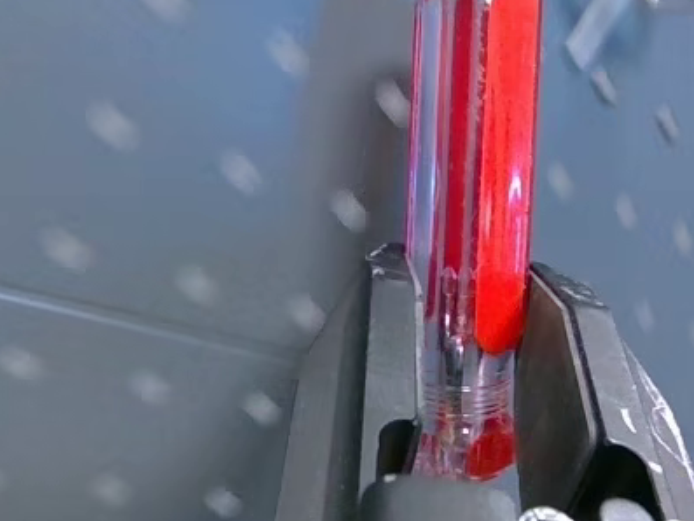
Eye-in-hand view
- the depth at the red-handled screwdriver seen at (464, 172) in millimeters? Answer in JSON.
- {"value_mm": 107}
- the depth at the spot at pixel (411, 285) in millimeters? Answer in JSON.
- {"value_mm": 102}
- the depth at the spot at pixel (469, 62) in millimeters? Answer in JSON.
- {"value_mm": 105}
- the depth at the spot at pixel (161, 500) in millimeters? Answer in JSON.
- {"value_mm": 150}
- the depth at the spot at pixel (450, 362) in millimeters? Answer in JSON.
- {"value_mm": 111}
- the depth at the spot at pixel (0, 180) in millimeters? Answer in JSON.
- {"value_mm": 123}
